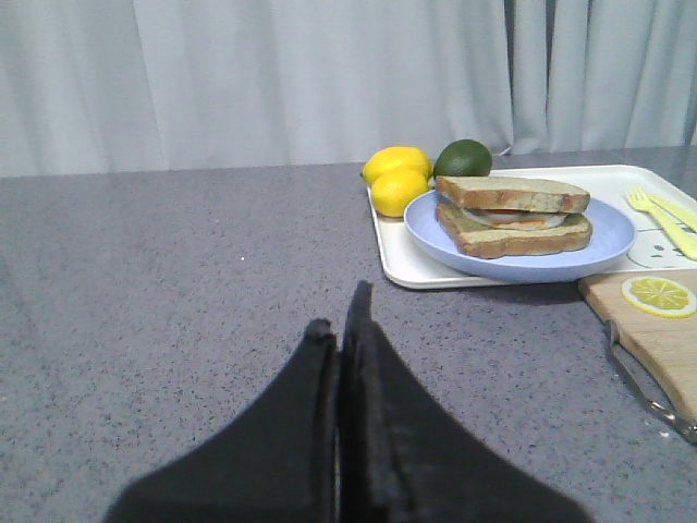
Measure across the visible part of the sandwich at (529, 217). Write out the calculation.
True size ≈ 15.3 cm
Opposite edges: (437, 217), (585, 217)
Size in the image = 585 - 437 = 148 px
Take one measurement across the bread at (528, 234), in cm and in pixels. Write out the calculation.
True size ≈ 14.1 cm
Opposite edges: (444, 228), (589, 240)
Size in the image = sqrt((589 - 444)^2 + (240 - 228)^2) = 145 px
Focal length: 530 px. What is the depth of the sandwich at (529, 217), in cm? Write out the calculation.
Distance from the camera = focal length * true size / size in the image = 530 * 15.3 / 148 = 54.8 cm
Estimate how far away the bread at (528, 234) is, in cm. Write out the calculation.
Distance from the camera = focal length * true size / size in the image = 530 * 14.1 / 145 = 51.5 cm
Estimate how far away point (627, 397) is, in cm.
38.1
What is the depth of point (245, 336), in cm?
45.4
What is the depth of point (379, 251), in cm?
57.4
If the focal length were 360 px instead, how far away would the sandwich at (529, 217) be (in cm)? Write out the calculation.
Distance from the camera = focal length * true size / size in the image = 360 * 15.3 / 148 = 37.2 cm
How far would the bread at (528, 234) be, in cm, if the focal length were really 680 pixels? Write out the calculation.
Distance from the camera = focal length * true size / size in the image = 680 * 14.1 / 145 = 66.1 cm
